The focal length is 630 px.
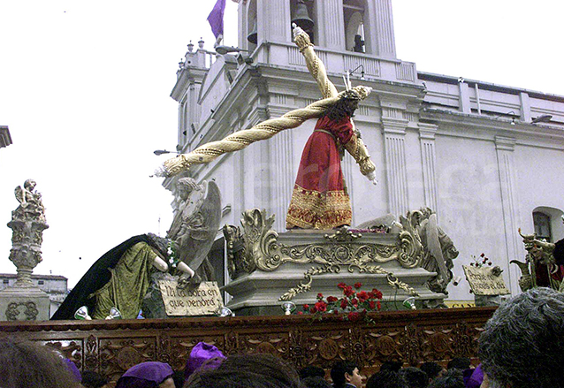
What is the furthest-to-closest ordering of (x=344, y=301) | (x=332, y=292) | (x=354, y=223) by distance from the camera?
(x=354, y=223) > (x=332, y=292) > (x=344, y=301)

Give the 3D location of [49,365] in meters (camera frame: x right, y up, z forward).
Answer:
(-0.62, -0.46, 1.68)

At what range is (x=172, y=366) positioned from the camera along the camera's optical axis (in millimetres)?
6926

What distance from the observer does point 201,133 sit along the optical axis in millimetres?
21234

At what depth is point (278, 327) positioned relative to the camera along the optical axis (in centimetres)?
736

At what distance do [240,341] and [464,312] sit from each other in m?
3.06

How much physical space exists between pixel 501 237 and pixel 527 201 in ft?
5.68

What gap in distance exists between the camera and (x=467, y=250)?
1781 cm

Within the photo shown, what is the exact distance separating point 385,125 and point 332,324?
1070cm

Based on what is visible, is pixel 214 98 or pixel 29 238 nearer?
pixel 29 238

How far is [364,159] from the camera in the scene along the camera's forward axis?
415 inches

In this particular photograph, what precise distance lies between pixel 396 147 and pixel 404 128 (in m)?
0.67

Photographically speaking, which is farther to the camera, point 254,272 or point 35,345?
point 254,272

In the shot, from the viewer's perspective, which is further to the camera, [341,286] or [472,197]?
[472,197]

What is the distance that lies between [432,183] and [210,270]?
1005 centimetres

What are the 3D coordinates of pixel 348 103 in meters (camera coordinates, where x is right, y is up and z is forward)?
(1.10, 1.48, 10.29)

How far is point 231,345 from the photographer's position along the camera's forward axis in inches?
282

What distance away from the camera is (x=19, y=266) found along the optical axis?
7738 mm

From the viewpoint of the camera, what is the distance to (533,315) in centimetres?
203

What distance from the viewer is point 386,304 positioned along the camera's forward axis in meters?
9.23

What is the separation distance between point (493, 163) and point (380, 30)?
530cm

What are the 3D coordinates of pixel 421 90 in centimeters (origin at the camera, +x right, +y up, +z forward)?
(400, 297, 1797)

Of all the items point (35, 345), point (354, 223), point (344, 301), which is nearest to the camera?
point (35, 345)
